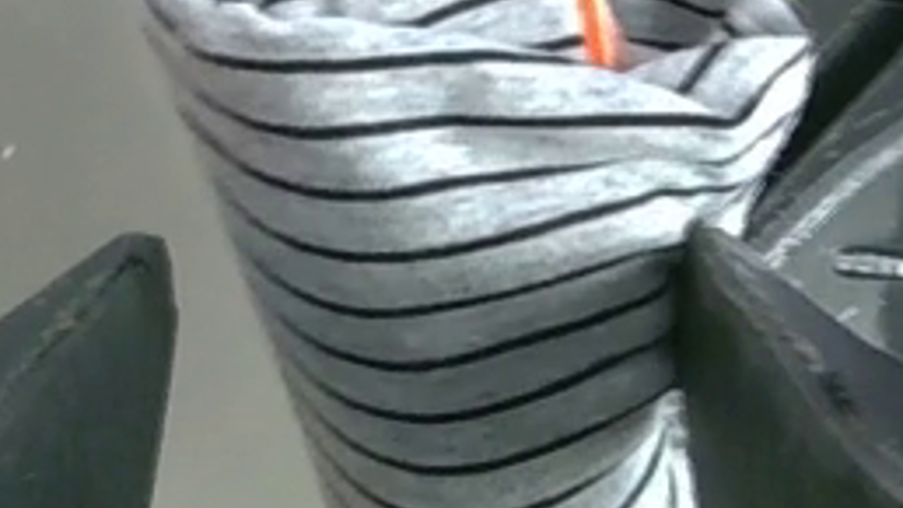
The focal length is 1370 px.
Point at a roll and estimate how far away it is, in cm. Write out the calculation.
Pixel: (460, 296)
Edge pixels: (278, 357), (764, 176)
Apparent span = sqrt((764 - 278)^2 + (357 - 176)^2) = 519 px
Real span ≈ 5.5 cm
Distance = focal length * real span / apparent span = 1370 * 5.5 / 519 = 14.5 cm
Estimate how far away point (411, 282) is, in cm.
13.5
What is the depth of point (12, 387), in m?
0.098
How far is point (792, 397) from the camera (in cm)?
10.0
